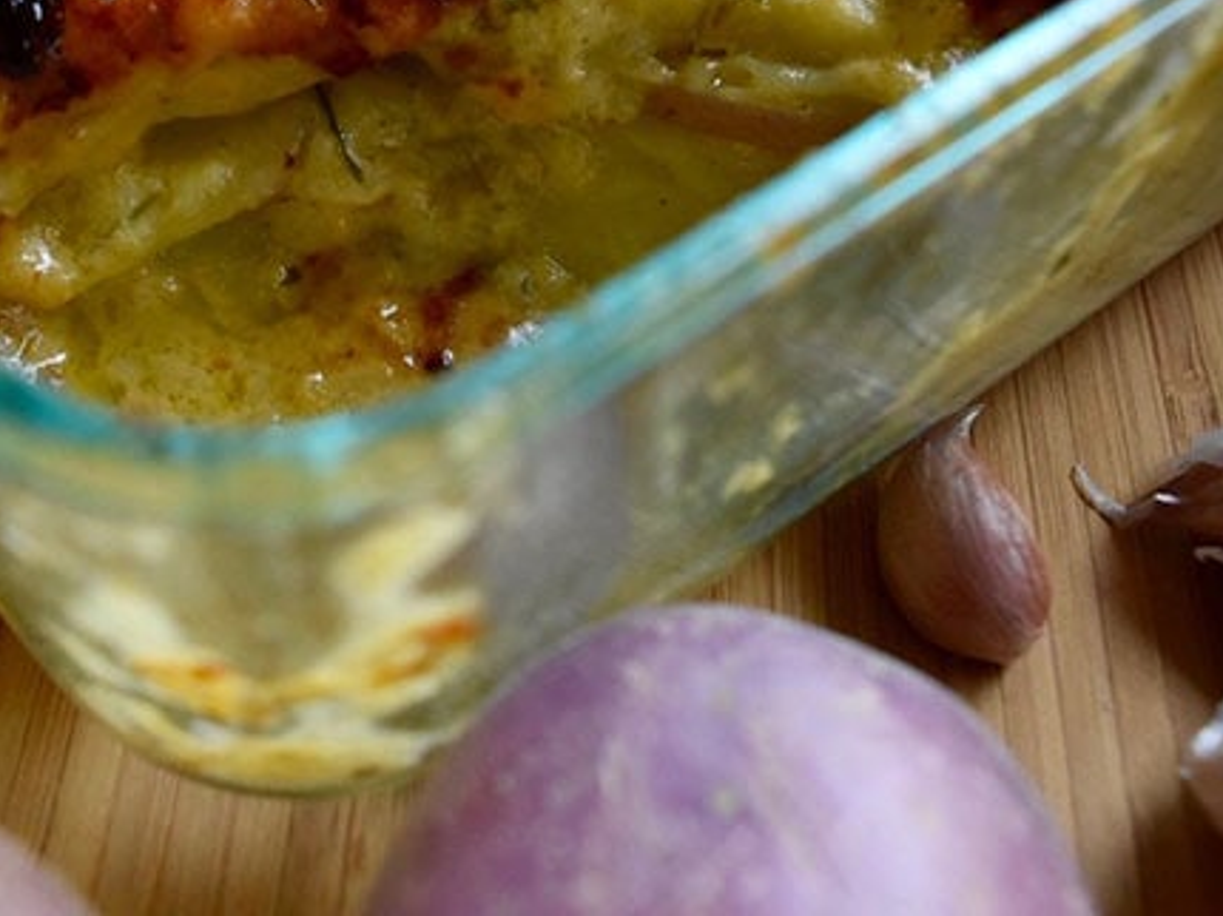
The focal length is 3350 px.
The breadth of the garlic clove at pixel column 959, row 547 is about 16 millimetres.
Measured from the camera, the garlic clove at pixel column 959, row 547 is 351 millimetres away.
